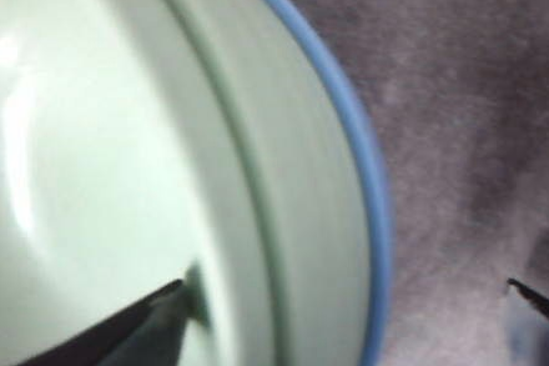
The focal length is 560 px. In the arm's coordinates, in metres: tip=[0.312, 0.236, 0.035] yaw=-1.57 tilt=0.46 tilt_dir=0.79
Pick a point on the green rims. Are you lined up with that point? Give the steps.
Green rims: pixel (251, 201)
Spot straight below the gripper: (373, 275)
Gap right in the image ≈ 0.008 m, ignoring height (the point only appears left of the landing spot because of the viewpoint)
Gap up in the image ≈ 0.027 m
Image right, in the arm's axes = (cos(yaw), sin(yaw)) = (cos(-1.57), sin(-1.57)) = (0.001, -1.000)
Image up, in the arm's axes = (-sin(yaw), cos(yaw)) = (1.000, 0.001)
Move = gap right * image right + gap up * image up = 0.008 * (0.001, -1.000) + 0.027 * (1.000, 0.001) = (0.027, -0.008) m
Target = tip + move = (0.312, 0.236) + (0.027, -0.008) = (0.339, 0.228) m
Distance to move = sqrt(0.027^2 + (-0.008)^2) = 0.028 m
Lined up (within 0.02 m)? 0.028 >= 0.02, so no
